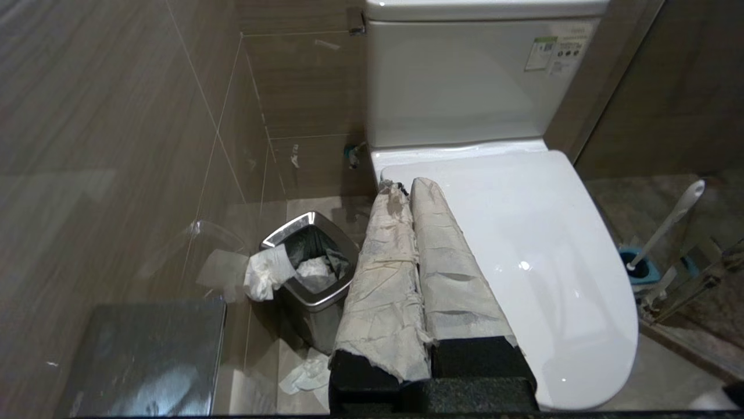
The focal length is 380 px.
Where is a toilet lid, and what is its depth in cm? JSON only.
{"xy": [520, 202], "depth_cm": 70.9}
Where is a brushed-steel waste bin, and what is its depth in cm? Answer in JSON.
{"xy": [308, 234], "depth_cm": 92.1}
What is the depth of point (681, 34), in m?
0.938
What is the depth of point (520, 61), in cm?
69.3
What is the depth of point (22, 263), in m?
0.241
